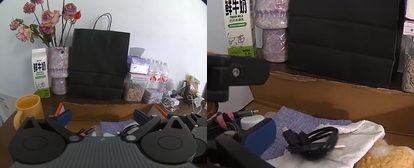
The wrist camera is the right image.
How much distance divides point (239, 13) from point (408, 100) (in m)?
0.439

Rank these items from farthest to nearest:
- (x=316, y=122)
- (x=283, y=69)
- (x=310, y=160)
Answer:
(x=283, y=69) > (x=316, y=122) > (x=310, y=160)

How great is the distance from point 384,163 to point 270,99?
23.8 centimetres

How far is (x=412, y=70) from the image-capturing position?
1.226 feet

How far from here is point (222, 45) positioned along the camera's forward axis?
84.1 cm

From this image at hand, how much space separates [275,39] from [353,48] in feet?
0.704

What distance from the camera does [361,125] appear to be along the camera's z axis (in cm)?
20.7

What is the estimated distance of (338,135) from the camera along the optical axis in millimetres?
192

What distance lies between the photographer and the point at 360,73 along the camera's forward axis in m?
0.441

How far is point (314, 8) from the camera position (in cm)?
44.6

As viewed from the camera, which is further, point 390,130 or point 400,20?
point 400,20

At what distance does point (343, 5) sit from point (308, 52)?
13.9 centimetres

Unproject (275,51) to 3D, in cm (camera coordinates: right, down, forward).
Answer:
(-9.5, -8.5, 55.1)

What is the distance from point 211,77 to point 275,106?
261mm

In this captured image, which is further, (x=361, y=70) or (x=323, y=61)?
(x=323, y=61)

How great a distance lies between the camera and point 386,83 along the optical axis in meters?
0.415

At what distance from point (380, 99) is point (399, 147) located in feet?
0.326

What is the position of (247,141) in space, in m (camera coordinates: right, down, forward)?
(-0.032, 0.028, 0.099)

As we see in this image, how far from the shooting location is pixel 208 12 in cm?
82.0

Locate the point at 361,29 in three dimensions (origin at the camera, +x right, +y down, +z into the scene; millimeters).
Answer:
(100, -110, 405)

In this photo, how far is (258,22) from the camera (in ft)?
1.691

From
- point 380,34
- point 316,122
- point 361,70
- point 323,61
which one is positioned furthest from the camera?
point 323,61

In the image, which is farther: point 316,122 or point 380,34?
point 380,34
